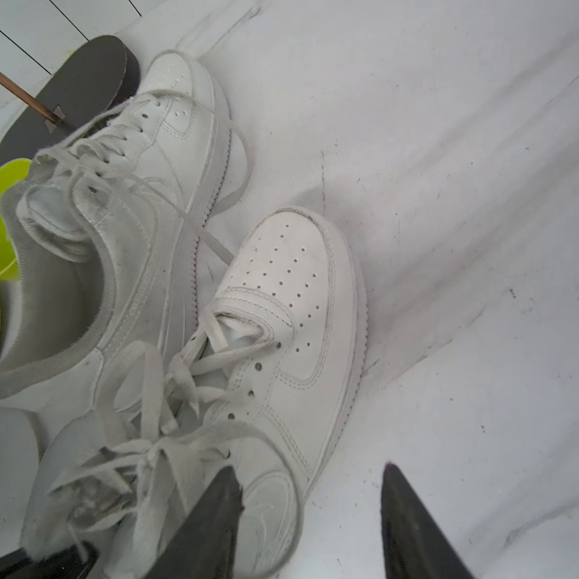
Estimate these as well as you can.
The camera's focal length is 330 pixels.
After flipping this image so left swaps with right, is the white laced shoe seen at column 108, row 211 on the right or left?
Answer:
right
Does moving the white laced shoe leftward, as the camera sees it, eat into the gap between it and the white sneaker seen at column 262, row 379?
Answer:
no
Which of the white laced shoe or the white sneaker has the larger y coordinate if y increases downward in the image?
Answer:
the white sneaker
